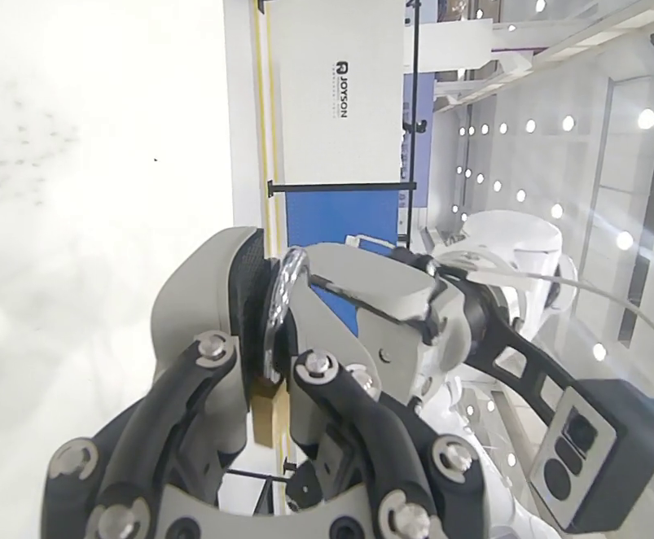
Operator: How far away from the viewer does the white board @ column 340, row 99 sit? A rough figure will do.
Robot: That's 3.11 m.
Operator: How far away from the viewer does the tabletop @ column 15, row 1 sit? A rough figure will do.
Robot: That's 0.24 m.
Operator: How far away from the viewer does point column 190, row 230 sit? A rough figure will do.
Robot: That's 0.57 m.
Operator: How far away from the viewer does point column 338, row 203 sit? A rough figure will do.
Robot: That's 3.43 m.
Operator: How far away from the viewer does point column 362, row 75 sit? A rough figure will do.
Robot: That's 3.02 m.
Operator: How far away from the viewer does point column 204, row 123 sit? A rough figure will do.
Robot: That's 0.58 m.
